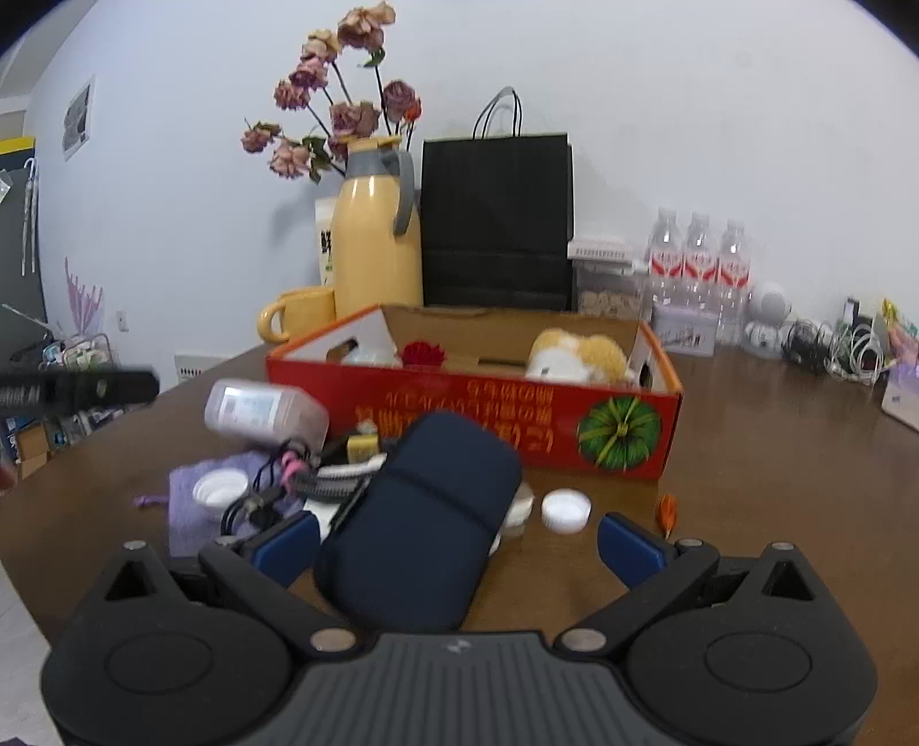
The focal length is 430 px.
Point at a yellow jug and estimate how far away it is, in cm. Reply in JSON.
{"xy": [374, 221], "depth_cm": 55.1}
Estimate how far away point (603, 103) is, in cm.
57.3
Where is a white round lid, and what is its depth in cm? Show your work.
Location: (566, 508)
Edge pixels: (541, 511), (590, 511)
Size in the image = 590 - 541 = 49 px
True size ≈ 3.0 cm
Depth = focal length × true size / size in the image = 430 × 3.0 / 49 = 26.3 cm
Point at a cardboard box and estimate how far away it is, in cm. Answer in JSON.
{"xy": [553, 423], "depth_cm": 28.7}
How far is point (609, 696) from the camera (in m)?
0.043
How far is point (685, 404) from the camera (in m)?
0.412
